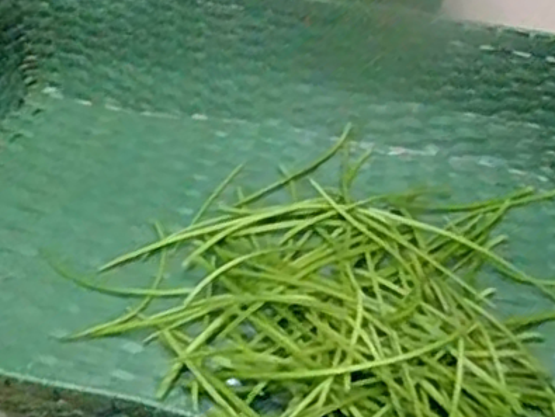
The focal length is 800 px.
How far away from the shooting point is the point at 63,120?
833mm

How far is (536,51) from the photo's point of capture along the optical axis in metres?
0.733

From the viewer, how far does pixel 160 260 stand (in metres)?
0.696

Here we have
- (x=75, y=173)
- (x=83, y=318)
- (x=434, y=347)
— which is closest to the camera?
(x=434, y=347)

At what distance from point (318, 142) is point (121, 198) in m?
0.210

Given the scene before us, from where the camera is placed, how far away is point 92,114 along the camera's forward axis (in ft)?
2.776

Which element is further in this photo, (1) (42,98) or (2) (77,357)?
(1) (42,98)

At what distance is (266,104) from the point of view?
2.700 ft

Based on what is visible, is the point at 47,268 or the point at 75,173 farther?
the point at 75,173

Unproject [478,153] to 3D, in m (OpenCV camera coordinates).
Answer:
(0.204, -0.056, 0.798)

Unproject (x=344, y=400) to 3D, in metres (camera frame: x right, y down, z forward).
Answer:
(0.048, 0.136, 0.573)

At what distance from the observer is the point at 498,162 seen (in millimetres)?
796

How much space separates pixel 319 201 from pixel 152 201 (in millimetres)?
158

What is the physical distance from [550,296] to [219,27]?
1.324 ft

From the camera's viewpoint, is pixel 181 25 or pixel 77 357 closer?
pixel 77 357

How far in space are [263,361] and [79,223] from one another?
0.243 metres

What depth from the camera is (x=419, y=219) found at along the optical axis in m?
0.724

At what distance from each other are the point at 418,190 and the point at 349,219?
116 millimetres

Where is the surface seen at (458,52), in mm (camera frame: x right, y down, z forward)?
(173, -149, 746)

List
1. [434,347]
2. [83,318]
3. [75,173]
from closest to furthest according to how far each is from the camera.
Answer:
1. [434,347]
2. [83,318]
3. [75,173]

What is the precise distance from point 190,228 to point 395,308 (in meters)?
0.200

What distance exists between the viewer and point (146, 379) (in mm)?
636

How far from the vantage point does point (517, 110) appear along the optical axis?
0.770 metres
